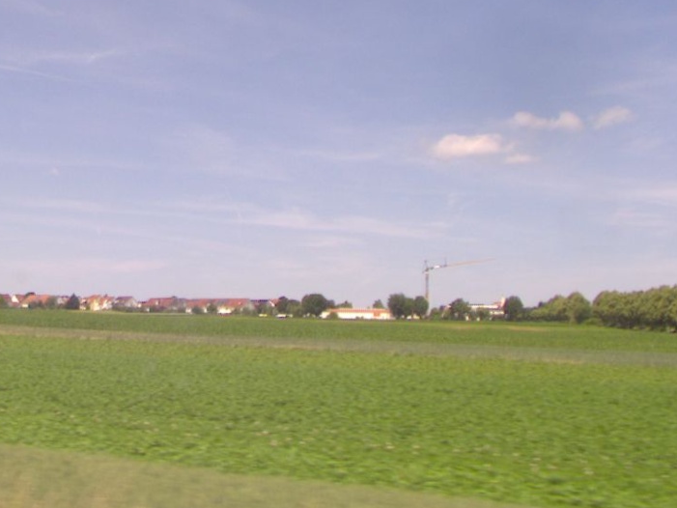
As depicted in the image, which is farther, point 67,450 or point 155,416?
point 155,416

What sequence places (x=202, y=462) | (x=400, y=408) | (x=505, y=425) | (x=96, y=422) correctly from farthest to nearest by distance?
1. (x=400, y=408)
2. (x=505, y=425)
3. (x=96, y=422)
4. (x=202, y=462)

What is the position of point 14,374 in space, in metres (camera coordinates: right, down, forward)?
(-12.46, 4.50, 35.01)

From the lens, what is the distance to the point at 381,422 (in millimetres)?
26332

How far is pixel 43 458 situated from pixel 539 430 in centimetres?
1434

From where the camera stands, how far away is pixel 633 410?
112ft

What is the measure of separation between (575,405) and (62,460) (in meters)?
22.9

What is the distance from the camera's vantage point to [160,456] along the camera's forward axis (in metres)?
17.7

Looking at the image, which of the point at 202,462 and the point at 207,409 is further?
the point at 207,409

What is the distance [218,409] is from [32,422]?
284 inches

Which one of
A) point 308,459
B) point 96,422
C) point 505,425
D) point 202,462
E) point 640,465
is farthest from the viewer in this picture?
point 505,425

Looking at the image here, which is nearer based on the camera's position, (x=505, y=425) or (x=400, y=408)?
(x=505, y=425)

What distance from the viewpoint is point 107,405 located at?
1069 inches

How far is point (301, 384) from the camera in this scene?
37.2 metres

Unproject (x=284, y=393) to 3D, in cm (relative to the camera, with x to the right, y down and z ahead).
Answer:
(-191, 458, 3273)

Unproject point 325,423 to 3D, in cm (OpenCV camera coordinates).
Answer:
(-40, 434, 2577)

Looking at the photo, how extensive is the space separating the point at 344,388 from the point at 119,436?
58.5 ft

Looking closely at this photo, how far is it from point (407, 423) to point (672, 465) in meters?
6.67

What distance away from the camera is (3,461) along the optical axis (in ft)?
47.5

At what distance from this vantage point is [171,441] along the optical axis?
19.9 meters

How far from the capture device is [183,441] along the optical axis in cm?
1959

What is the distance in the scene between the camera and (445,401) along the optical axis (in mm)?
32686

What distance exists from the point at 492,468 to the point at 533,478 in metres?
0.81
